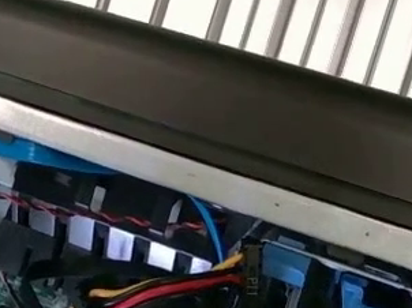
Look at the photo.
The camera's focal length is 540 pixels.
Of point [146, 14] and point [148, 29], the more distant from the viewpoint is point [146, 14].
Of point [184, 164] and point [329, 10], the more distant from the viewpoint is point [329, 10].
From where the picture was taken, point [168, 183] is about 17 centimeters away.
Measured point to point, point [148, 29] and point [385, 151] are 9 centimeters apart.
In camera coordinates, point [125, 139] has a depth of 17 centimeters.
